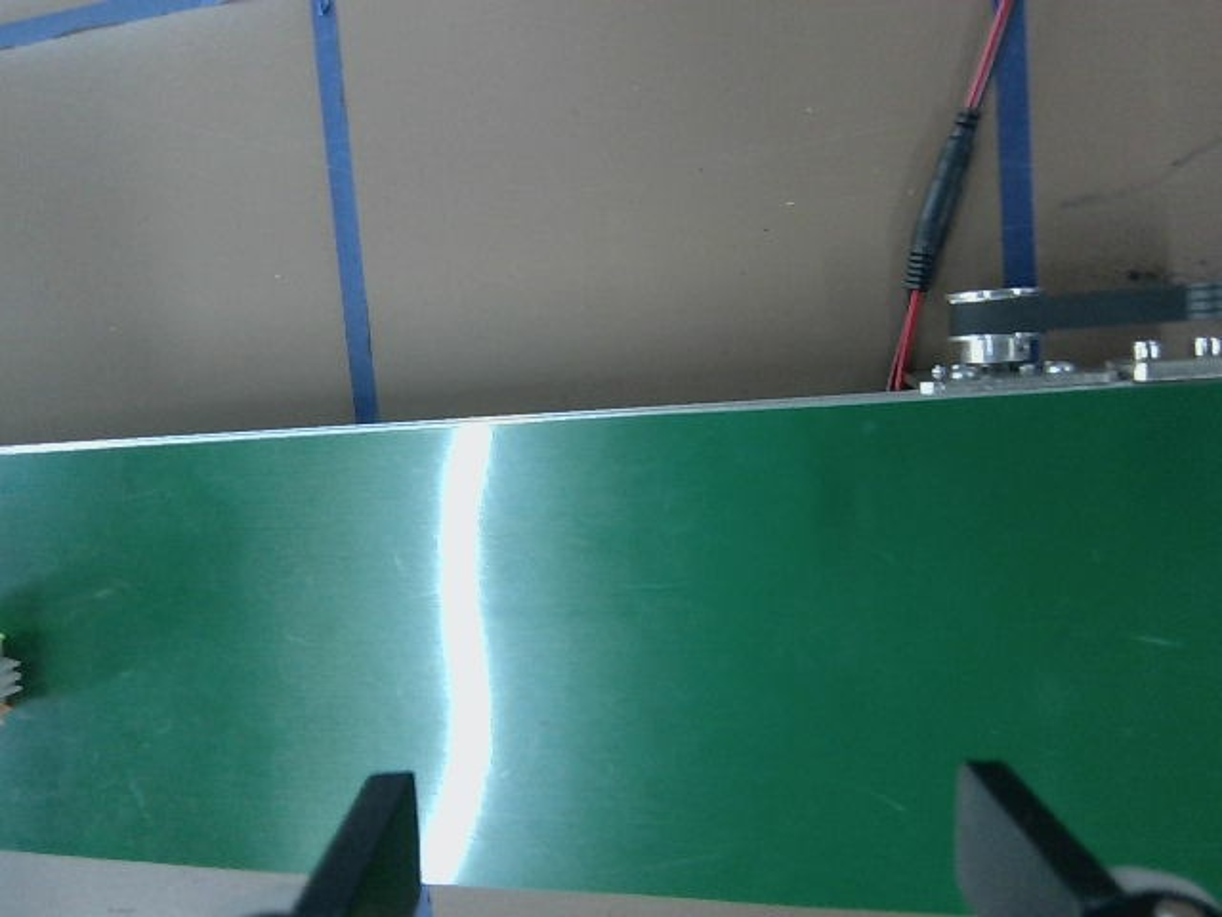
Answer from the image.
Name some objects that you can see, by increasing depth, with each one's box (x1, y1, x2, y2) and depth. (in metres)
1. green conveyor belt: [0, 384, 1222, 911], 0.260 m
2. black cable connector: [905, 109, 980, 290], 0.293 m

